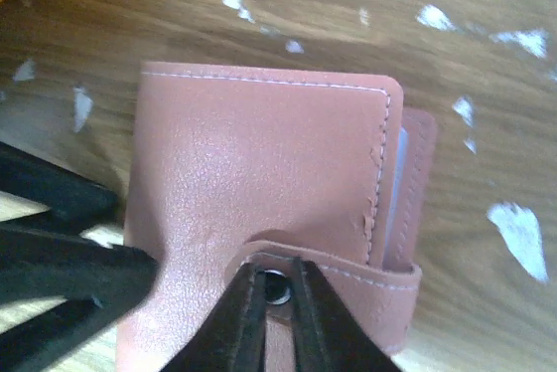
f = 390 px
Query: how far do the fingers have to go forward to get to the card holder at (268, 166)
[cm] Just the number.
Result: 1.0
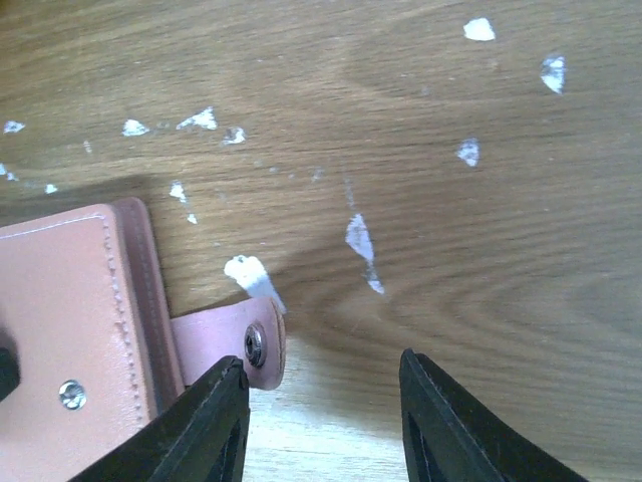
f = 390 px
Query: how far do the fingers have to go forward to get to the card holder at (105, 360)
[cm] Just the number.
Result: 1.3
